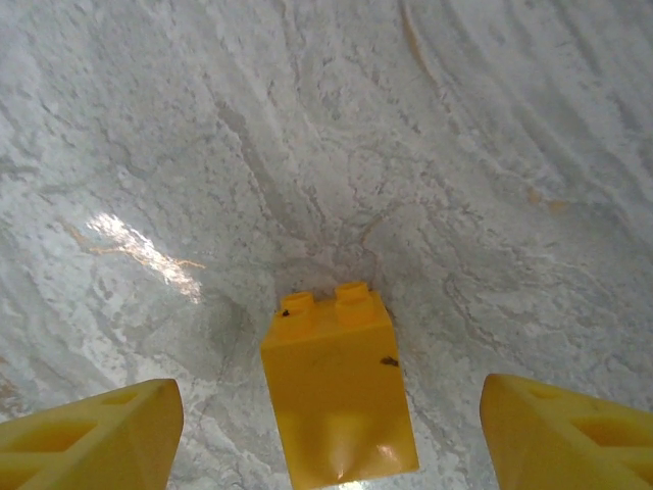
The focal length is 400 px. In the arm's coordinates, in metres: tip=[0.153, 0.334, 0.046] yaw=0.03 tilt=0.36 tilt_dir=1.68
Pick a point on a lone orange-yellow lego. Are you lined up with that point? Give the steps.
Lone orange-yellow lego: pixel (336, 392)
Where the gripper would land: (332, 395)
Gap right in the picture ≈ 0.001 m
Gap up in the picture ≈ 0.001 m
Picture right, in the arm's axes = (cos(yaw), sin(yaw)) = (cos(0.03), sin(0.03)) = (1.000, 0.030)
Picture up, in the arm's axes = (-sin(yaw), cos(yaw)) = (-0.030, 1.000)
Move = gap right · picture right + gap up · picture up = 0.001 · (1.000, 0.030) + 0.001 · (-0.030, 1.000) = (0.001, 0.001) m
Target = tip + move = (0.153, 0.334) + (0.001, 0.001) = (0.154, 0.335) m
Distance to move = √(0.001² + 0.001²) = 0.001 m
Lined up (within 0.02 m)? 0.001 < 0.02, so yes
